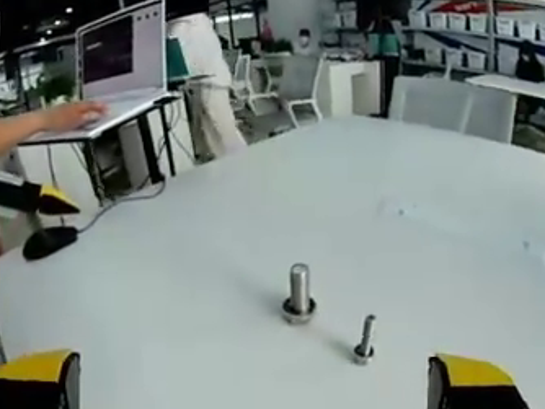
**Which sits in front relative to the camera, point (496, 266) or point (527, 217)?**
Point (496, 266)

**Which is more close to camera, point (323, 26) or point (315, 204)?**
Point (315, 204)

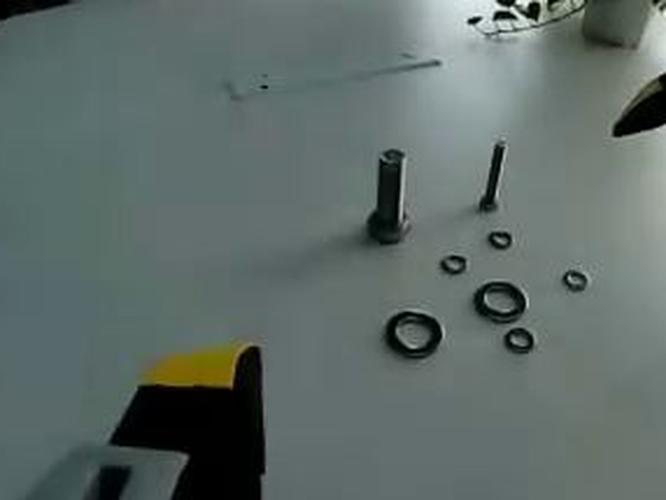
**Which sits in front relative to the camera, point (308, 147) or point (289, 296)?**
Point (289, 296)

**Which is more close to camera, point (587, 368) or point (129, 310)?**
Point (587, 368)

